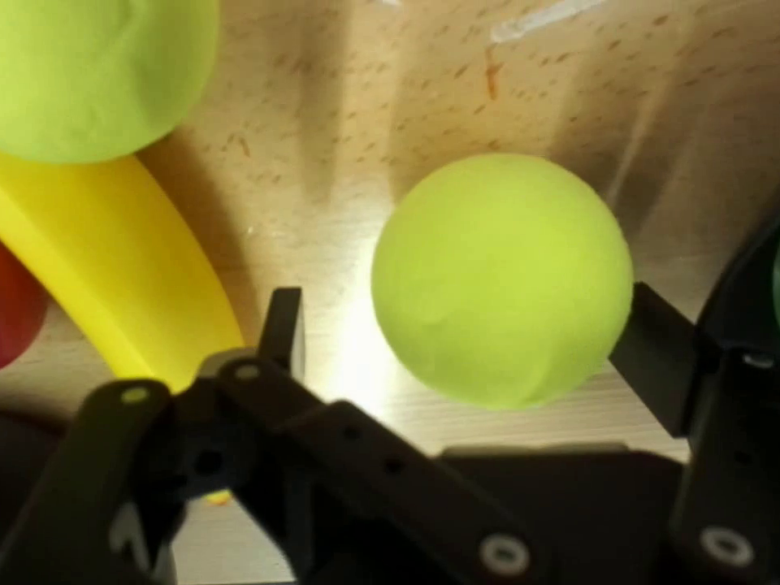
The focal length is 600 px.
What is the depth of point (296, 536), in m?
0.10
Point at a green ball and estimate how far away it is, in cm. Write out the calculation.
Location: (504, 265)
Opposite edges: (389, 220), (616, 340)
Apparent size = √((616 − 389)² + (340 − 220)²) = 257 px
Real size ≈ 5.4 cm
Distance = focal length × real size / apparent size = 600 × 5.4 / 257 = 12.6 cm
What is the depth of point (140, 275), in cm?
15.4
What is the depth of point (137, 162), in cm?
15.7
